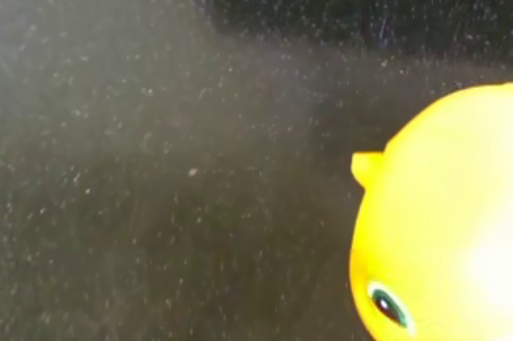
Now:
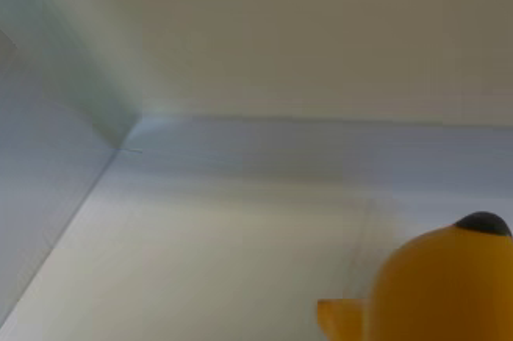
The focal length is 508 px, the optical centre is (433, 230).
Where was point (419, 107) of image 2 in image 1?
out of view
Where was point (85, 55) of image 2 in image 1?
out of view
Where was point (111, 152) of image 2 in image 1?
out of view
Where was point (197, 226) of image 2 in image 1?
out of view
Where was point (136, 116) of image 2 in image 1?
out of view
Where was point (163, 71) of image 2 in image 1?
out of view
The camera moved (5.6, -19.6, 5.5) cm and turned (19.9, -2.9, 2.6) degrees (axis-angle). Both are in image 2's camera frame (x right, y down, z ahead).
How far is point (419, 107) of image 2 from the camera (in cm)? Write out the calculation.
Same point in image 1: out of view, so can't triangulate
Depth by eye ≈ 26.9 cm
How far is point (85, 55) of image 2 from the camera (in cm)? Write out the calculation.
Same point in image 1: out of view, so can't triangulate
Depth by eye ≈ 26.2 cm
